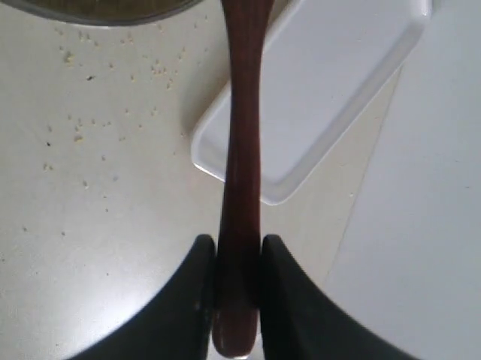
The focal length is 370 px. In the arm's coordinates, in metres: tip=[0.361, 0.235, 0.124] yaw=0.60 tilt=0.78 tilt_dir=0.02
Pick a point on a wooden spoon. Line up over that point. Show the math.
Wooden spoon: at (236, 311)
Where the gripper would land: (73, 86)
Offset right in the picture ≈ -0.012 m, ignoring height (the point only appears right of the landing spot because of the viewpoint)
Offset up in the picture ≈ 0.003 m
Picture right, in the arm's axes = (cos(yaw), sin(yaw)) = (cos(0.60), sin(0.60)) = (0.825, 0.565)
Picture up, in the arm's axes = (-sin(yaw), cos(yaw)) = (-0.565, 0.825)
Move = offset right × picture right + offset up × picture up = -0.012 × (0.825, 0.565) + 0.003 × (-0.565, 0.825) = (-0.012, -0.004) m
New position = tip + move = (0.361, 0.235) + (-0.012, -0.004) = (0.349, 0.231) m
Distance to move = √((-0.012)² + (-0.004)²) = 0.013 m
Already lined up (within 0.02 m)? 0.013 < 0.02, so yes
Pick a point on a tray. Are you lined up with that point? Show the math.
Tray: at (333, 52)
Where the gripper would land: (73, 86)
Offset right in the picture ≈ 0.214 m
Offset up in the picture ≈ -0.043 m, ignoring height (the point only appears above the landing spot because of the viewpoint)
Picture right, in the arm's axes = (cos(yaw), sin(yaw)) = (cos(0.60), sin(0.60)) = (0.825, 0.565)
Picture up, in the arm's axes = (-sin(yaw), cos(yaw)) = (-0.565, 0.825)
Move = offset right × picture right + offset up × picture up = 0.214 × (0.825, 0.565) + (-0.043) × (-0.565, 0.825) = (0.201, 0.085) m
New position = tip + move = (0.361, 0.235) + (0.201, 0.085) = (0.562, 0.320) m
Distance to move = √(0.201² + 0.085²) = 0.218 m
Lined up (within 0.02 m)? 0.218 ≥ 0.02, so no
